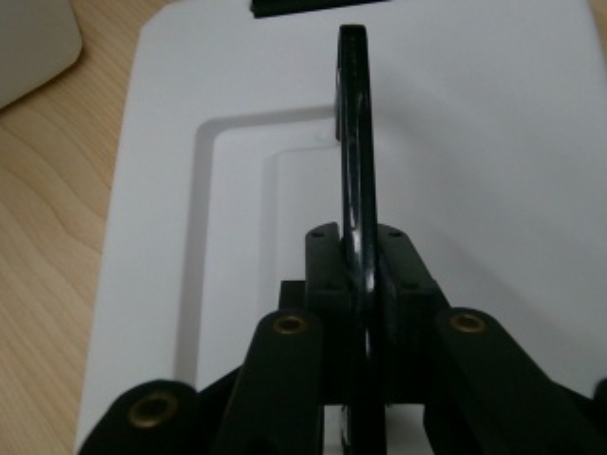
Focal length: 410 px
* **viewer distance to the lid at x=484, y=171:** 14 centimetres.
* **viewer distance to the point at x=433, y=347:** 7 centimetres.
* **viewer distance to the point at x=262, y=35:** 17 centimetres.
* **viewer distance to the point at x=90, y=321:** 18 centimetres.
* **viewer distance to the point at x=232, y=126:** 16 centimetres.
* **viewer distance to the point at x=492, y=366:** 6 centimetres.
